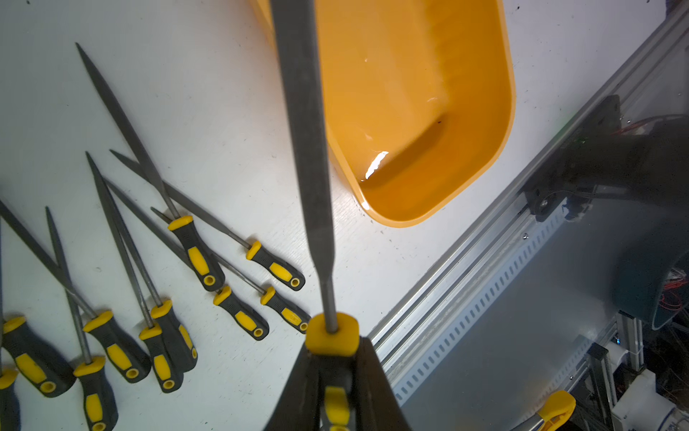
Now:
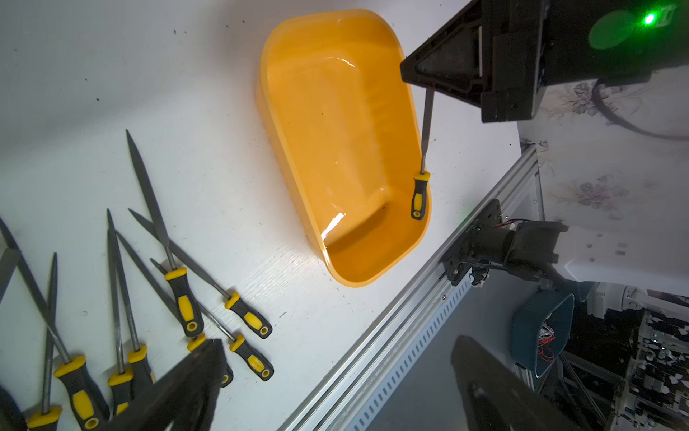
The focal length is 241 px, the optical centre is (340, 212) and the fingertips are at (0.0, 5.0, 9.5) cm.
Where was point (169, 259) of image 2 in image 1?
[169, 206]
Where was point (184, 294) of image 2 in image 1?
[194, 245]
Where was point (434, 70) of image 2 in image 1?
out of view
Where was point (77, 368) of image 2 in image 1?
[104, 323]
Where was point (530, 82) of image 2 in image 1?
out of view
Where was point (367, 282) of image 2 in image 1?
[420, 219]
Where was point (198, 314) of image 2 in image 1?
[216, 267]
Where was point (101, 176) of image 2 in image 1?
[65, 111]
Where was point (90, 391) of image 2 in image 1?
[123, 344]
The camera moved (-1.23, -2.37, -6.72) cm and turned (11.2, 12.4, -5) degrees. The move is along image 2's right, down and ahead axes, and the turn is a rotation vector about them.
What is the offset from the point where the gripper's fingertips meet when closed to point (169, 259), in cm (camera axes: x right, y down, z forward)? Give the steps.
Match in image 1: (169, 206)
Lens distortion: small
Without the rotation = (169, 206) rotated by (-11.2, -12.4, 5) degrees = (72, 236)
Disparity in x = 72 - 169 = -97 px
Pixels from centre = 72 - 340 = -268 px
Depth = (focal length · move right - pixels from centre · move ahead) / disparity = (241 · (-1.23) - (-268) · (-6.72)) / (-97) = (-296.43 - 1800.96) / (-97) = -2097.39 / (-97) = 21.6 cm
Right of the camera ≈ -15.4 cm
Down from the camera ≈ 4.0 cm
Offset = (right, down, depth) - fingertips = (-15.4, 4.0, 21.6) - (0.0, 5.0, 9.5) = (-15.4, -1.0, 12.1) cm
If I closed now, would that point be between the fingertips? no
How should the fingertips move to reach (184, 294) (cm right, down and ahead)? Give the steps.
Match in image 1: (194, 245)
Lens distortion: small
Without the rotation = (194, 245) rotated by (-11.2, -12.4, 5) degrees = (95, 287)
Disparity in x = 95 - 184 = -89 px
Pixels from centre = 95 - 340 = -245 px
Depth = (focal length · move right - pixels from centre · move ahead) / disparity = (241 · (-1.23) - (-245) · (-6.72)) / (-89) = (-296.43 - 1646.4) / (-89) = -1942.83 / (-89) = 21.8 cm
Right of the camera ≈ -14.1 cm
Down from the camera ≈ 7.0 cm
Offset = (right, down, depth) - fingertips = (-14.1, 7.0, 21.8) - (0.0, 5.0, 9.5) = (-14.1, 2.0, 12.3) cm
If I closed now, would that point be between the fingertips? no
